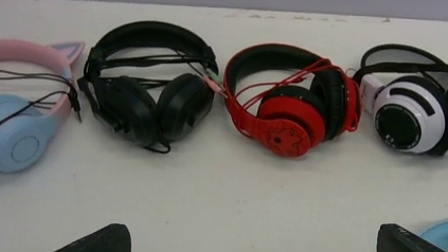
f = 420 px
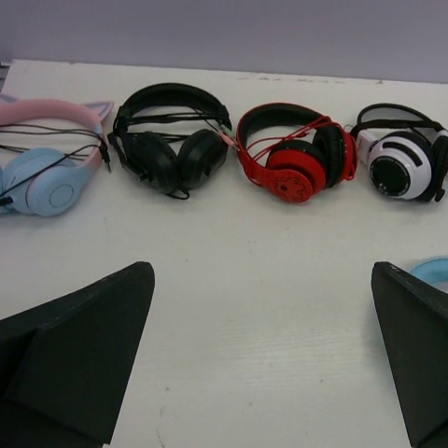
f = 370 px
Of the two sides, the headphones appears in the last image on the right.
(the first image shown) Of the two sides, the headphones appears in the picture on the right.
